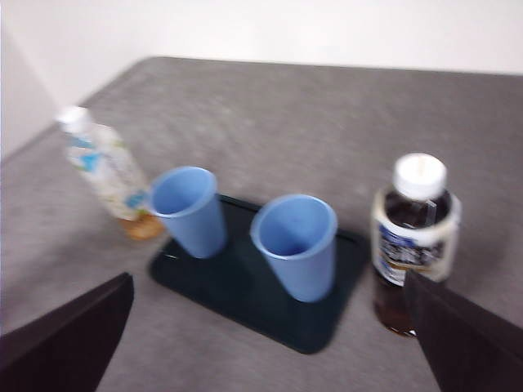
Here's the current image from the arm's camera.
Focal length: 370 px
The left/right displacement of the tray near (246,295) relative to the tool tip is twenty-six millimetres left.
To be level with the dark bottle near (413,246), the gripper must still advance one hundred thirty-one millimetres.
The dark bottle near (413,246) is positioned to the gripper's right.
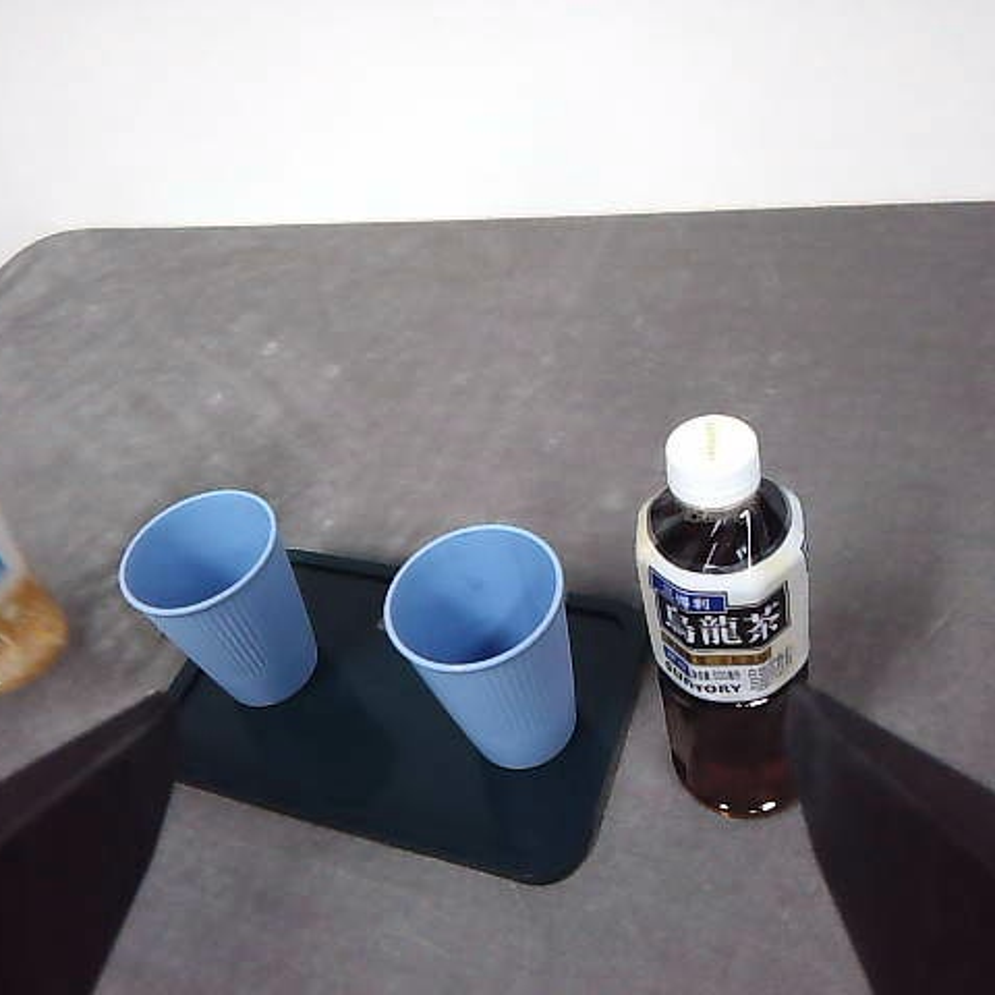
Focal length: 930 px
The left/right displacement of the tray near (405,799) relative to the tool tip is forty millimetres left.
To be level with the tray near (405,799), the gripper must still advance two hundred eighty-one millimetres.
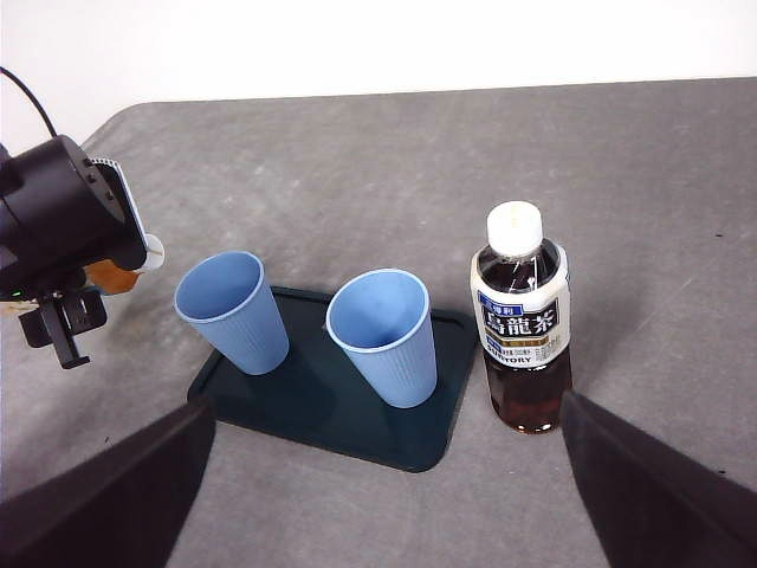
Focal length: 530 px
The left/right displacement of the tea bottle near (522,326) relative to the tool tip is eighty-three millimetres right.
To be level with the tray near (344,415), the gripper must still advance two hundred ninety-nine millimetres.
